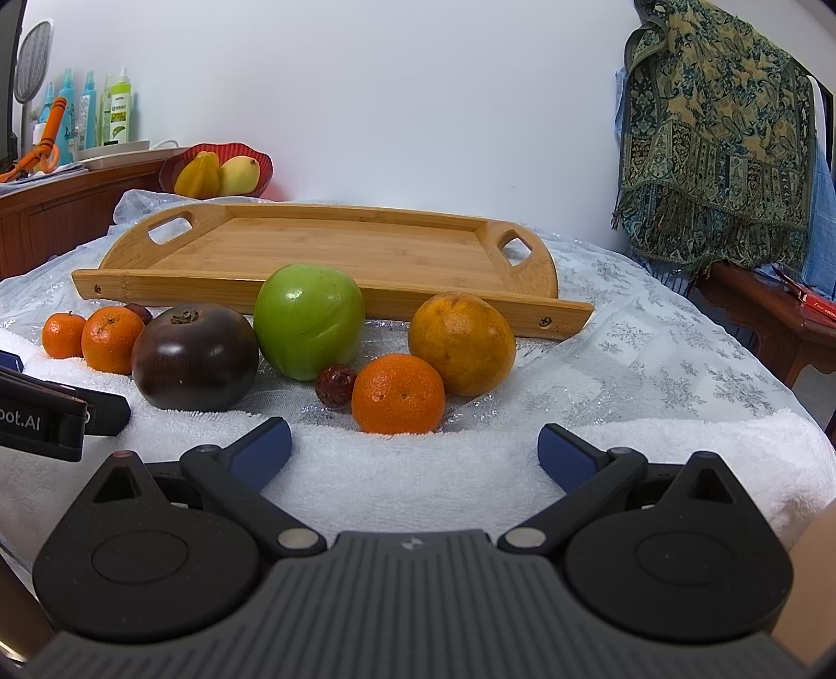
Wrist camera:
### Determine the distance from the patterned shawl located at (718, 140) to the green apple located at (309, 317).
86.6 cm.

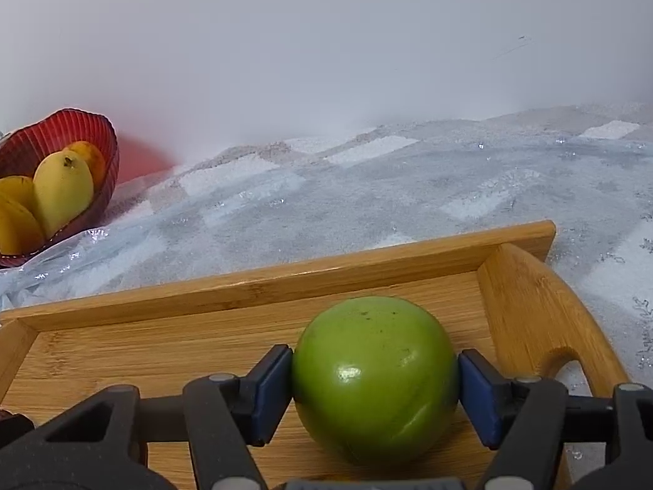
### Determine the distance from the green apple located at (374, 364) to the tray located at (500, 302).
9.8 cm.

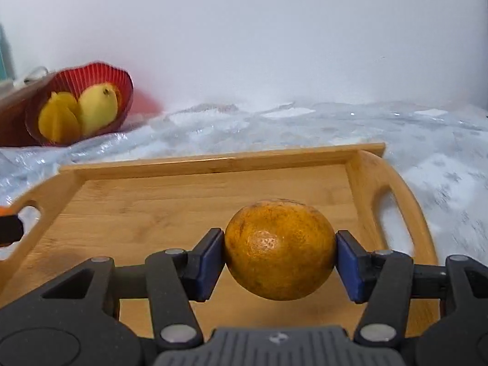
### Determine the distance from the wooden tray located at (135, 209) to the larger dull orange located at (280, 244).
22.9 cm.

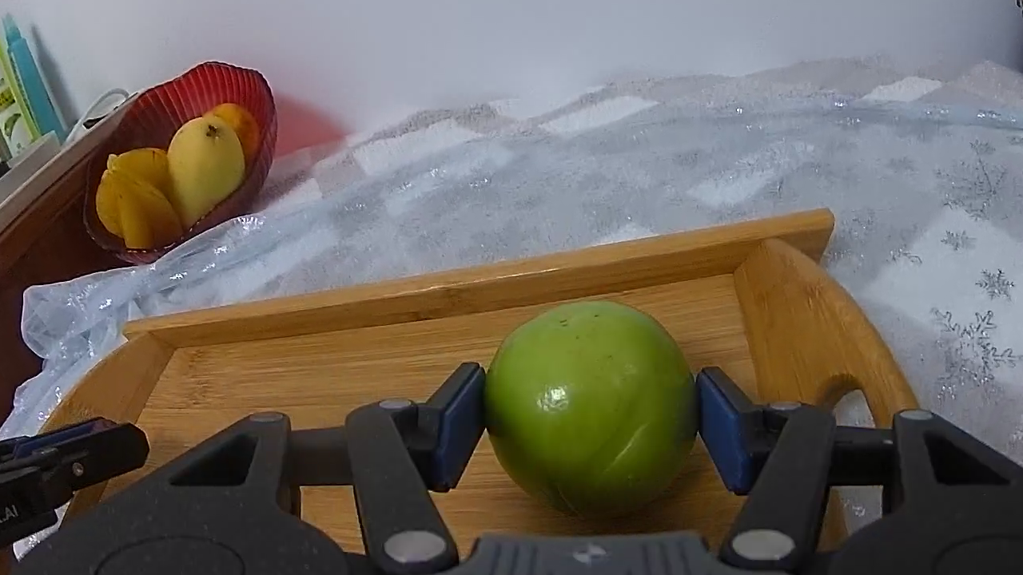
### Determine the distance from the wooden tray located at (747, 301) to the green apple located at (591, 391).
10.9 cm.

